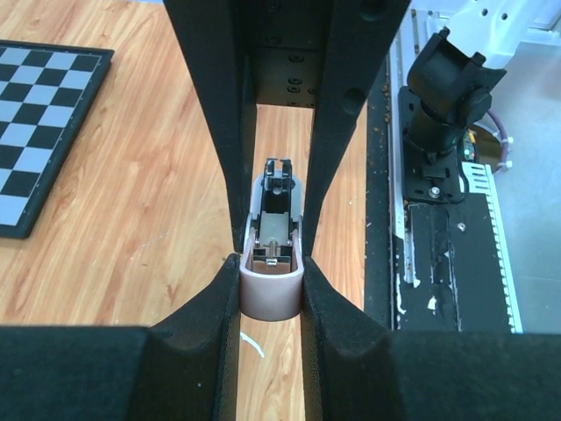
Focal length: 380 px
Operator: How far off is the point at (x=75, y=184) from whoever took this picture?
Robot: Estimated at 46.2 centimeters.
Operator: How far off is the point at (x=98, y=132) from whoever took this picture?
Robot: Estimated at 50.6 centimeters.
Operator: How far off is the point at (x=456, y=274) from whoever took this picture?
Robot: Estimated at 41.8 centimeters.
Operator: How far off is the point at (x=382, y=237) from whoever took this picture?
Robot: Estimated at 44.7 centimeters.
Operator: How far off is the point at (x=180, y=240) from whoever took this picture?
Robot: Estimated at 43.0 centimeters.
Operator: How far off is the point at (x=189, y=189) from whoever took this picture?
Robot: Estimated at 46.6 centimeters.
